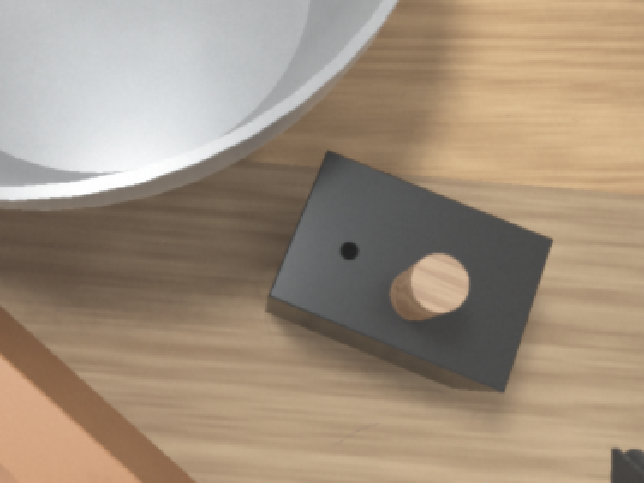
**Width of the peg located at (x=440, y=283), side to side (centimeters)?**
around 1.2 centimeters

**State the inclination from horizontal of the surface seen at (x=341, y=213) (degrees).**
around 0°

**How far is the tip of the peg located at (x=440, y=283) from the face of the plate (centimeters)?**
around 2.7 centimeters

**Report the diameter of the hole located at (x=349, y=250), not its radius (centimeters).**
around 0.5 centimeters

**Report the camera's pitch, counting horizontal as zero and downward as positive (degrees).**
around 80°

